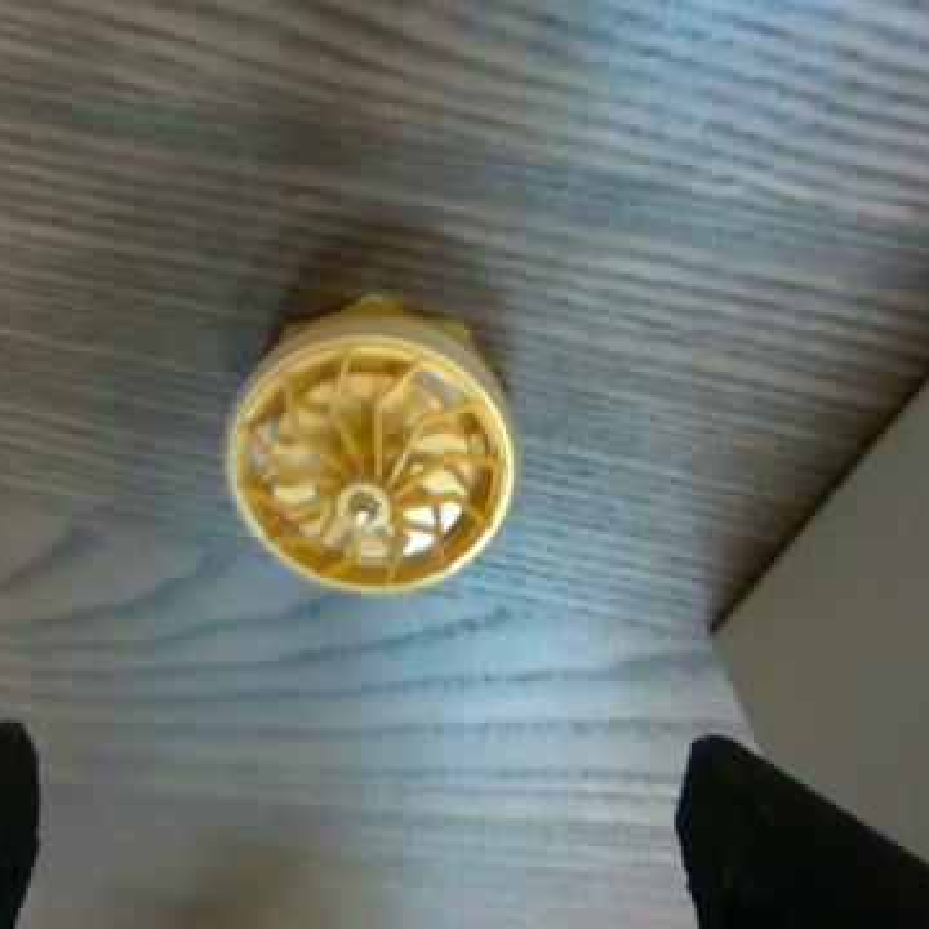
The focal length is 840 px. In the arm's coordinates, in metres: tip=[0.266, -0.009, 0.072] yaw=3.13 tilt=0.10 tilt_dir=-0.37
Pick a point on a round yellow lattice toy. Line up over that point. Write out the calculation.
Round yellow lattice toy: at (370, 452)
Where the gripper would land: (390, 535)
Error right in the image: about -0.004 m
Error up in the image: about 0.014 m
Image right, in the arm's axes = (cos(yaw), sin(yaw)) = (cos(3.13), sin(3.13)) = (-1.000, 0.012)
Image up, in the arm's axes = (-sin(yaw), cos(yaw)) = (-0.012, -1.000)
Move = error right * image right + error up * image up = -0.004 * (-1.000, 0.012) + 0.014 * (-0.012, -1.000) = (0.004, -0.014) m
Target = tip + move = (0.266, -0.009) + (0.004, -0.014) = (0.270, -0.023) m
Length of the move = sqrt(0.004^2 + (-0.014)^2) = 0.015 m
Already lined up (within 0.02 m)? 0.015 < 0.02, so yes
